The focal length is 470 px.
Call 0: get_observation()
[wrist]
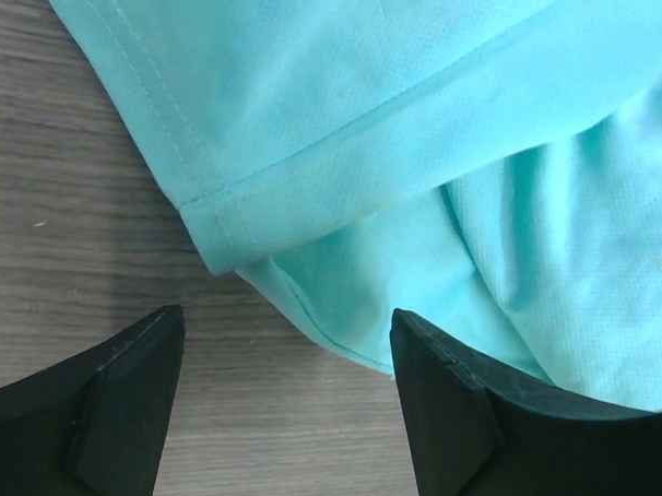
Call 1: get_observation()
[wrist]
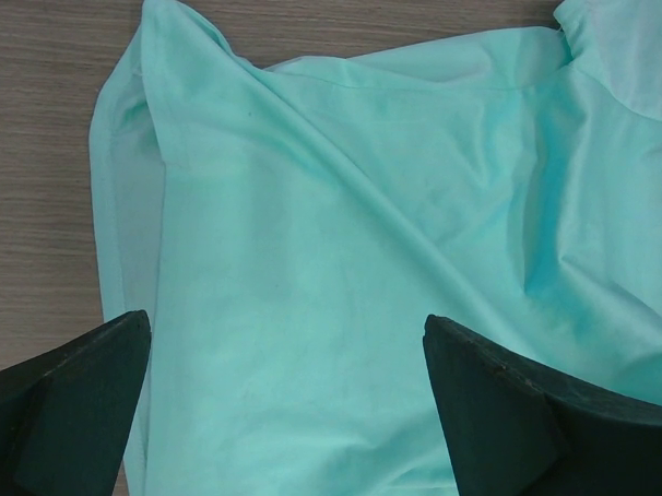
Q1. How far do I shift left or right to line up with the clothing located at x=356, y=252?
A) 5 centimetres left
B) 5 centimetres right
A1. B)

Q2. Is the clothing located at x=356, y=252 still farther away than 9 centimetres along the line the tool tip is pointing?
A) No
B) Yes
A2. B)

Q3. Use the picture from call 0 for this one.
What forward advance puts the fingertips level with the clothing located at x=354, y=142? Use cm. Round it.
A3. 3 centimetres

